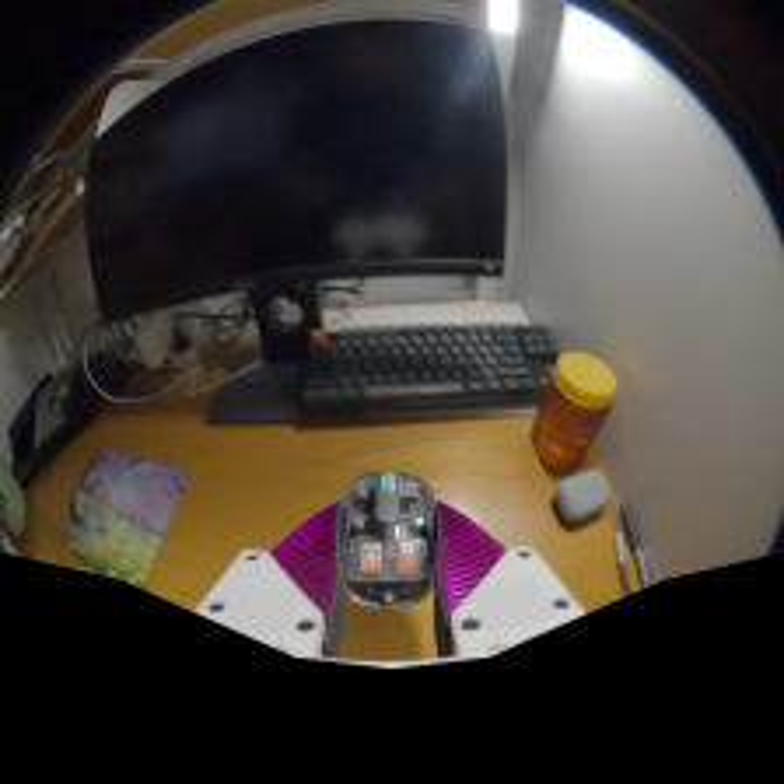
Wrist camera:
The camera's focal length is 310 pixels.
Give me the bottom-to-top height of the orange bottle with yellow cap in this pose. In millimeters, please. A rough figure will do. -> 116 millimeters
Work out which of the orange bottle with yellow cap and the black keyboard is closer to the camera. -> the orange bottle with yellow cap
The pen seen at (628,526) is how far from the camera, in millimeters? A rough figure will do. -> 235 millimeters
